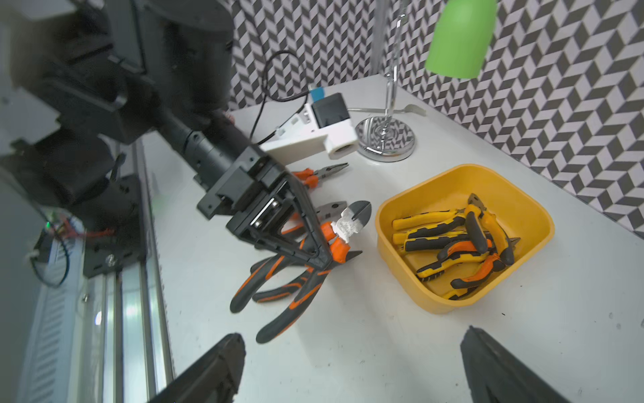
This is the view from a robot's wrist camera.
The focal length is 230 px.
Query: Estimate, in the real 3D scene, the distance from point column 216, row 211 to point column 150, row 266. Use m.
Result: 0.25 m.
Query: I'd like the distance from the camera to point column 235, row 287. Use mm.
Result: 314 mm.
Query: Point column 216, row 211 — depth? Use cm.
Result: 17 cm.
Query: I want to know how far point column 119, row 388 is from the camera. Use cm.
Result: 24 cm.
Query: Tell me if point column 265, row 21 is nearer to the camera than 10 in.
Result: No.
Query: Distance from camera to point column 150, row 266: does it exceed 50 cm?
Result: No.
